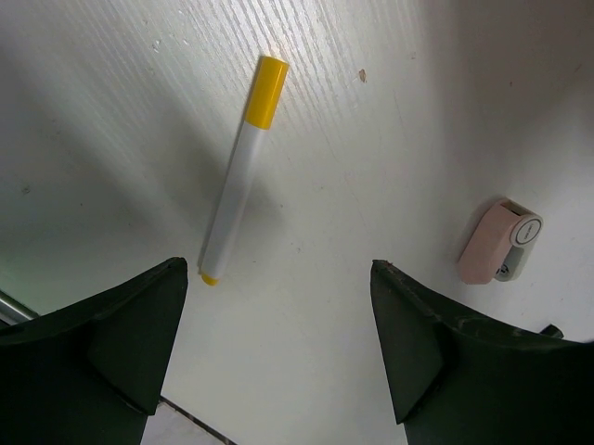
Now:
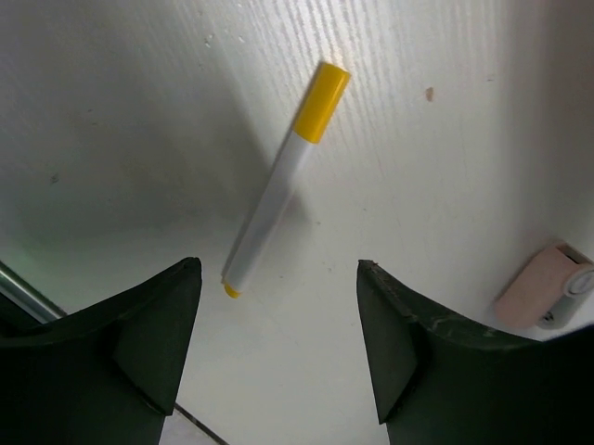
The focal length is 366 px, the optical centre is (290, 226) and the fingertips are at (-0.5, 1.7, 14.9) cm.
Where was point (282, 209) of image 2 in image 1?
[245, 195]
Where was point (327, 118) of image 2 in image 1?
[273, 105]
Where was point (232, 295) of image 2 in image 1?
[209, 283]
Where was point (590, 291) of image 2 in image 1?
[534, 239]
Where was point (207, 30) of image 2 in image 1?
[153, 36]
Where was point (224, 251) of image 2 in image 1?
[197, 242]
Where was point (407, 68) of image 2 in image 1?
[339, 54]
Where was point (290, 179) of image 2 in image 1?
[249, 166]
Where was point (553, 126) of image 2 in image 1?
[476, 93]
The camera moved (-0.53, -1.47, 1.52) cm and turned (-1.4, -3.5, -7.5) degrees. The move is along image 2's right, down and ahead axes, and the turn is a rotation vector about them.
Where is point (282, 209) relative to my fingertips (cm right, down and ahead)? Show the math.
Same point in image 1: (245, 195)
Lens distortion: small
Without the rotation = (245, 195) rotated by (1.4, 3.5, 7.5) degrees = (272, 182)
Shift in y = 182 - 209 = -27 px
Pixels from centre = 182 - 226 = -44 px
Depth = (focal length * move down - pixels from centre * move ahead) / shift = (366 * (-1.47) - (-44) * 1.52) / (-27) = (-538.02 - (-66.88)) / (-27) = -471.14 / (-27) = 17.4 cm
Right of the camera = (x - centre x) * depth / focal length = (282 - 290) * 17.4 / 366 = -0.4 cm
Down from the camera = (y - centre y) * depth / focal length = (209 - 226) * 17.4 / 366 = -0.8 cm
Offset = (right, down, depth) - fingertips = (-0.4, -0.8, 17.4) - (-0.5, 1.7, 14.9) = (0.1, -2.5, 2.5) cm
Would closing now pinch that exact spot? no
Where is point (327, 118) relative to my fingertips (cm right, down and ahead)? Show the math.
Same point in image 1: (273, 105)
Lens distortion: small
Without the rotation = (273, 105) rotated by (1.4, 3.5, 7.5) degrees = (312, 95)
Shift in y = 95 - 118 = -23 px
Pixels from centre = 95 - 226 = -131 px
Depth = (focal length * move down - pixels from centre * move ahead) / shift = (366 * (-1.47) - (-131) * 1.52) / (-23) = (-538.02 - (-199.12)) / (-23) = -338.9 / (-23) = 14.7 cm
Right of the camera = (x - centre x) * depth / focal length = (327 - 290) * 14.7 / 366 = 1.5 cm
Down from the camera = (y - centre y) * depth / focal length = (118 - 226) * 14.7 / 366 = -4.3 cm
Offset = (right, down, depth) - fingertips = (1.5, -4.3, 14.7) - (-0.5, 1.7, 14.9) = (2.0, -6.0, -0.2) cm
Would closing now pinch that exact spot? no
